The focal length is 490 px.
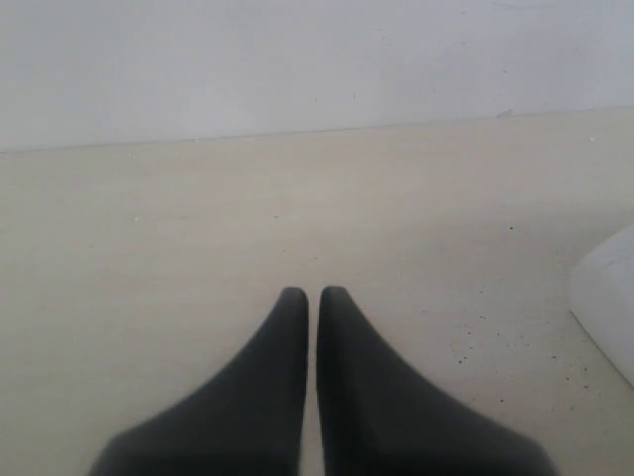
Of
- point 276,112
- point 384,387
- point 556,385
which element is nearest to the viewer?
point 384,387

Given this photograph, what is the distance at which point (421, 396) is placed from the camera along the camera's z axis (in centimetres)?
7.0

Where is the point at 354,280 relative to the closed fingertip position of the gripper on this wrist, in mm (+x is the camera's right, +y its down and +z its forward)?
(34, 24, 304)

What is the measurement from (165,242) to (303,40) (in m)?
0.319

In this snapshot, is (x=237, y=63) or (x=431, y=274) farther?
(x=237, y=63)

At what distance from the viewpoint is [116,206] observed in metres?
0.548

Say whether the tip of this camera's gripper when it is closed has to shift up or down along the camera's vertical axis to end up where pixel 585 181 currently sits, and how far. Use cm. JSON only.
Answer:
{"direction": "up", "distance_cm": 7.0}

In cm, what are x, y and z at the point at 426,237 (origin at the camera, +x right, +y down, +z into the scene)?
(11.0, 2.1, 47.3)

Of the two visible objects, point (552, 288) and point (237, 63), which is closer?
point (552, 288)

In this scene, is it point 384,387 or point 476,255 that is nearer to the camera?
point 384,387

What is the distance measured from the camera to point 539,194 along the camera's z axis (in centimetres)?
53.4

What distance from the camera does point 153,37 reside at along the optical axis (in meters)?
0.604

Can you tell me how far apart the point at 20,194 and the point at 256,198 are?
281 millimetres

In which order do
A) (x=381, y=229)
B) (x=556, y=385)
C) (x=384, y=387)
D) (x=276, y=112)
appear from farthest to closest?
1. (x=276, y=112)
2. (x=381, y=229)
3. (x=556, y=385)
4. (x=384, y=387)

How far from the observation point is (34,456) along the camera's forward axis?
30.2cm

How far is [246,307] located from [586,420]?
0.250 metres

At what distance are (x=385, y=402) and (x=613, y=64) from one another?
78.7 centimetres

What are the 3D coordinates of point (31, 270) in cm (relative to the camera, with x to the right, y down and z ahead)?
(-26.1, 5.0, 45.7)

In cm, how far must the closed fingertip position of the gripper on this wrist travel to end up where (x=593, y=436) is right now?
26.3

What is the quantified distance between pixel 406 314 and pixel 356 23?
15.78 inches

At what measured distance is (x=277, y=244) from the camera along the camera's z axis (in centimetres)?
47.3

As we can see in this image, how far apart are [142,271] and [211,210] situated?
0.361 ft

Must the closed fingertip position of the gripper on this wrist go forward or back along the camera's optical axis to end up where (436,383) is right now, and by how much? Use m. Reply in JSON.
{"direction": "forward", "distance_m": 0.213}

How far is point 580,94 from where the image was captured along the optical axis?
717 mm

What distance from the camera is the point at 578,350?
1.154 feet

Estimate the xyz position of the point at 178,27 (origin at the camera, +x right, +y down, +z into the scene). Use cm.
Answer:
(-16.4, -23.0, 60.0)

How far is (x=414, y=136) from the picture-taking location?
679 millimetres
